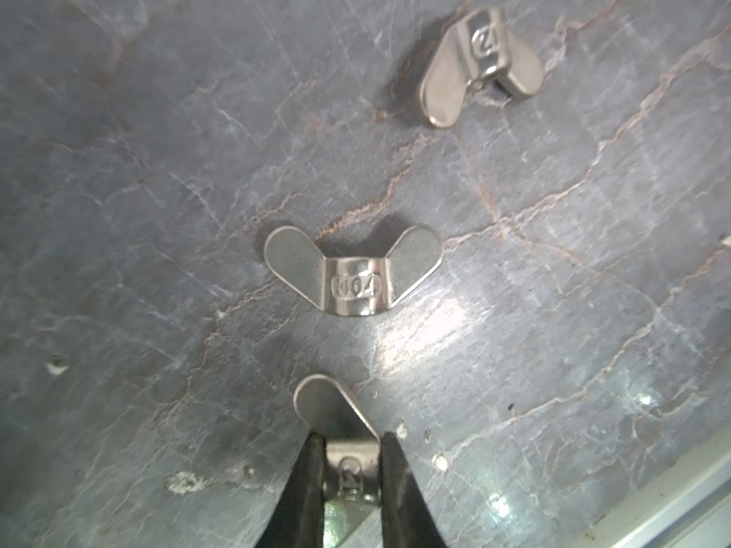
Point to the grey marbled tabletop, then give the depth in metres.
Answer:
[94, 190], 0.088 metres

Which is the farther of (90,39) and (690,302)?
(690,302)

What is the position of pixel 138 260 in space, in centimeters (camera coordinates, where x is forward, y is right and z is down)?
(9.2, -7.0, -0.4)

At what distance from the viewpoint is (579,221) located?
0.12 m

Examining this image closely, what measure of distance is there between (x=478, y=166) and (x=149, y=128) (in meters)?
0.11

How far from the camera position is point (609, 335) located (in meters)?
0.13

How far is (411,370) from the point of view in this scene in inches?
4.49

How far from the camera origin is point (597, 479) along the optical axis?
136 millimetres

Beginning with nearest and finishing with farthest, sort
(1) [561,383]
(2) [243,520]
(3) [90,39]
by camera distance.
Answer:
(3) [90,39] → (2) [243,520] → (1) [561,383]

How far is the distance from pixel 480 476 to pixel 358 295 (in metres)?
0.09

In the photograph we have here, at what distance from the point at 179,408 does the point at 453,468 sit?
102mm

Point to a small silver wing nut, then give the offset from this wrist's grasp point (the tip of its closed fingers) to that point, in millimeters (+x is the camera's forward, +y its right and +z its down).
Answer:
[334, 408], offset (8, -6, -8)

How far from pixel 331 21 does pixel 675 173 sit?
146 millimetres

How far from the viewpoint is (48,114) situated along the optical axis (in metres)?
0.08

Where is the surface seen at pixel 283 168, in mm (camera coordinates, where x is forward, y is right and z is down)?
(98, -27, -32)

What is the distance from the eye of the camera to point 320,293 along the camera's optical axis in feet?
0.31

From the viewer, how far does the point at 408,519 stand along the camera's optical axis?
6.3 cm

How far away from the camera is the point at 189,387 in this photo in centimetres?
9.8

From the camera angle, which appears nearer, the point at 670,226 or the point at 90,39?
the point at 90,39
